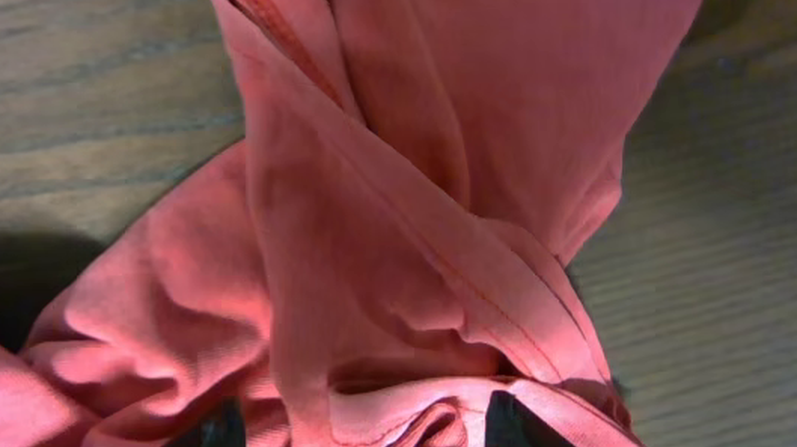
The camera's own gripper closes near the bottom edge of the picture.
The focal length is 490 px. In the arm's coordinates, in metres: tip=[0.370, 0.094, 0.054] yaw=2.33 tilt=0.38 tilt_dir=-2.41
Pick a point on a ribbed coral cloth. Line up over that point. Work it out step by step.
Ribbed coral cloth: at (333, 286)
Spot straight below the gripper: (360, 399)
Gap right in the image ≈ -0.006 m
Gap up in the image ≈ 0.025 m
Image right, in the arm's axes = (cos(yaw), sin(yaw)) = (cos(2.33), sin(2.33)) = (-0.688, 0.725)
Image up, in the arm's axes = (-sin(yaw), cos(yaw)) = (-0.725, -0.688)
Move = gap right × image right + gap up × image up = -0.006 × (-0.688, 0.725) + 0.025 × (-0.725, -0.688) = (-0.014, -0.022) m
Target = tip + move = (0.370, 0.094) + (-0.014, -0.022) = (0.356, 0.072) m
Length of the move = √((-0.014)² + (-0.022)²) = 0.026 m
Lined up before moving (within 0.02 m)? 0.026 ≥ 0.02, so no
